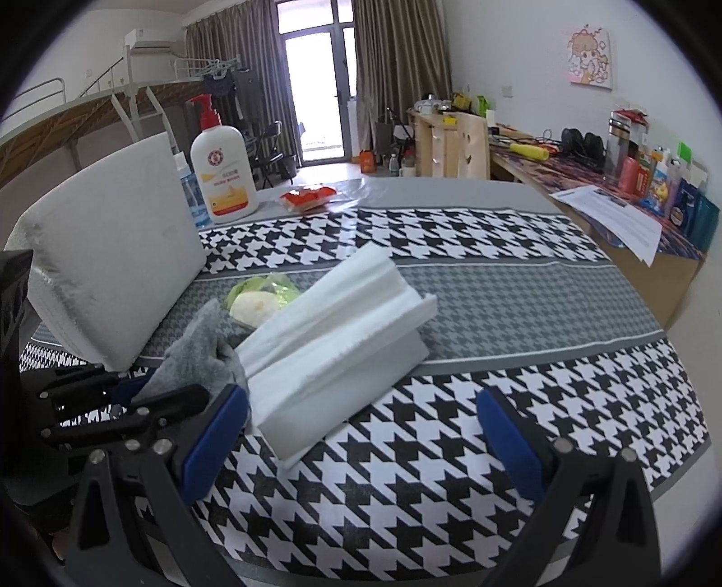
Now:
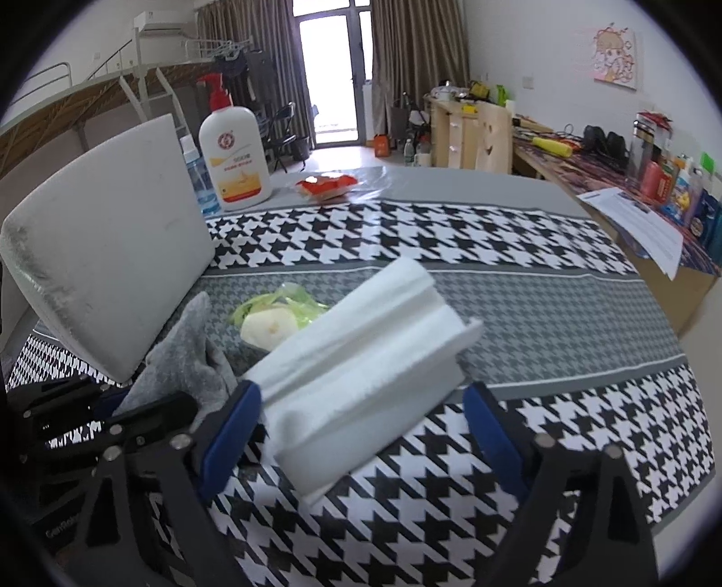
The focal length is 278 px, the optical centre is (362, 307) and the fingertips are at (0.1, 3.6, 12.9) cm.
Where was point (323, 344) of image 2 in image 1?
[300, 322]
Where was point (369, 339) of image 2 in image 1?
[340, 317]
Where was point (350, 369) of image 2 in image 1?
[324, 342]
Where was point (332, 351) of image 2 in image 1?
[309, 328]
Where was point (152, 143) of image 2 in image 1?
[150, 158]
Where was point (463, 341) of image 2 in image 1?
[420, 313]
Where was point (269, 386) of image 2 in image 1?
[254, 361]
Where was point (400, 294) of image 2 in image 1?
[366, 276]
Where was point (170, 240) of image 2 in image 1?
[167, 246]
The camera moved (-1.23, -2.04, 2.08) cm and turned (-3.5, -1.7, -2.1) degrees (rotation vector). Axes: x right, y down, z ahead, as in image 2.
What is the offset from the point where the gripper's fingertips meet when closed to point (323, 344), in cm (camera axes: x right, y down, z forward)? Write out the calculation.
Same point in image 1: (300, 322)
Lens distortion: small
With the camera's turn undone = (300, 322) rotated by (3.5, 1.7, 2.1) degrees = (308, 303)
Disparity in y = 303 - 344 = -41 px
Pixels from centre = 303 - 307 = -4 px
Depth = (focal length * move down - pixels from centre * move ahead) / disparity = (278 * (-2.04) - (-4) * 2.08) / (-41) = (-567.12 - (-8.32)) / (-41) = -558.8 / (-41) = 13.6 cm
Right of the camera = (x - centre x) * depth / focal length = (323 - 362) * 13.6 / 278 = -1.9 cm
Down from the camera = (y - centre y) * depth / focal length = (344 - 307) * 13.6 / 278 = 1.8 cm
From the fingertips = (right, down, depth) - fingertips = (-1.9, 1.8, 13.6) - (0.1, 3.6, 12.9) = (-2.0, -1.8, 0.7) cm
Between the fingers? maybe
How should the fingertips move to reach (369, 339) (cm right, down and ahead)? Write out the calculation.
Same point in image 1: (340, 317)
Lens distortion: small
With the camera's turn undone = (340, 317) rotated by (3.5, 1.7, 2.1) degrees = (348, 299)
Disparity in y = 299 - 339 = -40 px
Pixels from centre = 299 - 307 = -8 px
Depth = (focal length * move down - pixels from centre * move ahead) / disparity = (278 * (-2.04) - (-8) * 2.08) / (-40) = (-567.12 - (-16.64)) / (-40) = -550.48 / (-40) = 13.8 cm
Right of the camera = (x - centre x) * depth / focal length = (369 - 362) * 13.8 / 278 = 0.3 cm
Down from the camera = (y - centre y) * depth / focal length = (339 - 307) * 13.8 / 278 = 1.6 cm
From the fingertips = (right, down, depth) - fingertips = (0.3, 1.6, 13.8) - (0.1, 3.6, 12.9) = (0.2, -2.0, 0.9) cm
Between the fingers? maybe
